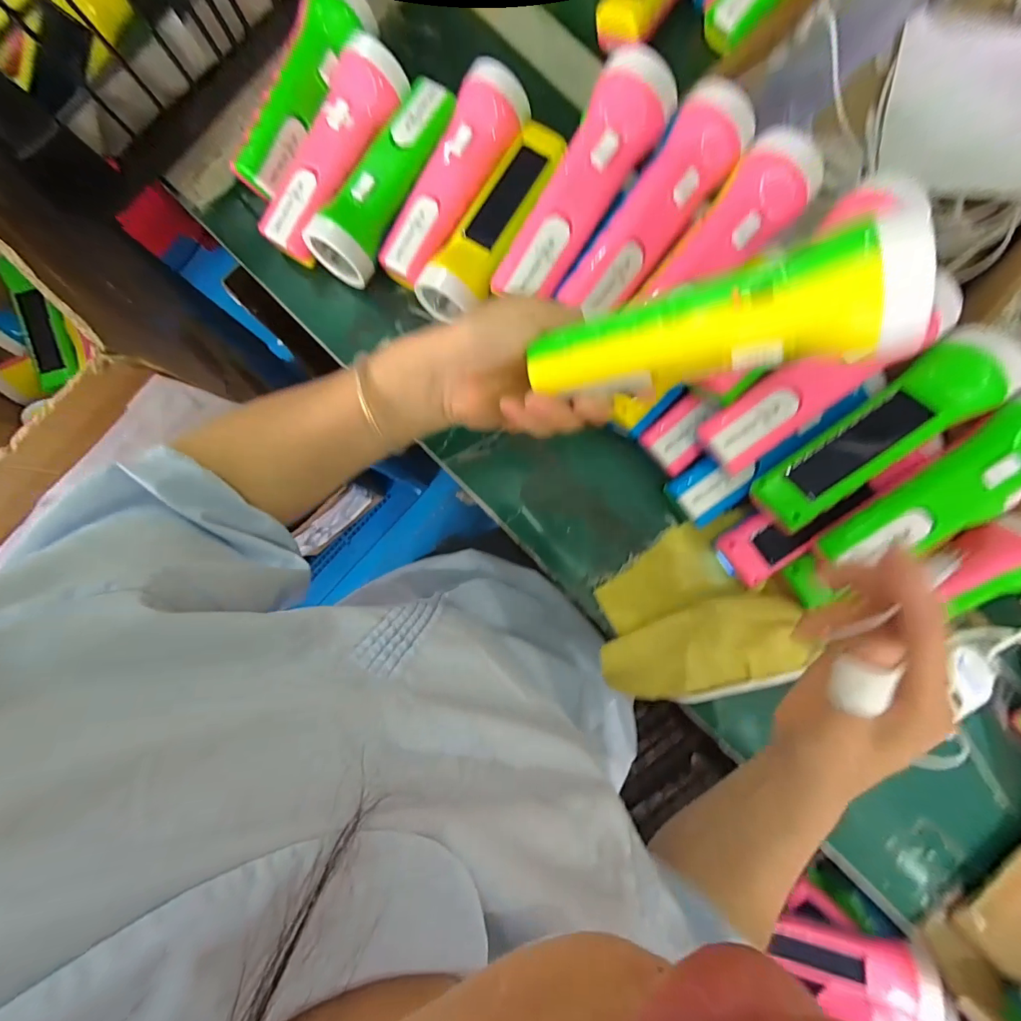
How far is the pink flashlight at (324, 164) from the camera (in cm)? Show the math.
Opposite edges: (387, 48), (278, 248)
Actual size ≈ 18.2 cm
Apparent size = √((387 − 278)² + (248 − 48)²) = 228 px
Focal length ≈ 440 px
Depth = focal length × actual size ÷ apparent size = 440 × 18.2 ÷ 228 = 35.1 cm
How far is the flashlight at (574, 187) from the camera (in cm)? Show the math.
Opposite edges: (653, 49), (525, 294)
Actual size ≈ 19.1 cm
Apparent size = √((653 − 525)² + (294 − 49)²) = 276 px
Depth = focal length × actual size ÷ apparent size = 440 × 19.1 ÷ 276 = 30.4 cm
